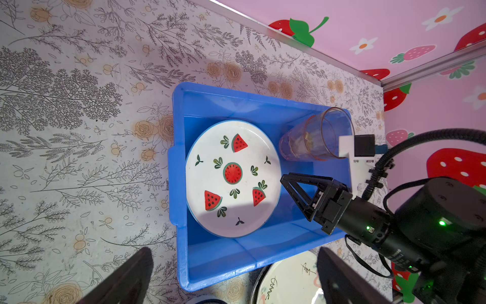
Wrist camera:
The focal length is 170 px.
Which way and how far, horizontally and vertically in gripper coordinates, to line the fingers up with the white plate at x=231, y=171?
left 0.004 meters; down 0.078 meters
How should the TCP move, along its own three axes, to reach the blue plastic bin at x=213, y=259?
left 0.031 meters; down 0.151 meters; forward 0.105 meters
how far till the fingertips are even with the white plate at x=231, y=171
about 0.222 meters
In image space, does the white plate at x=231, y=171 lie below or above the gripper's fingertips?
above
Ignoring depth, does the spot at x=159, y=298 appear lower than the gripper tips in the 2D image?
yes
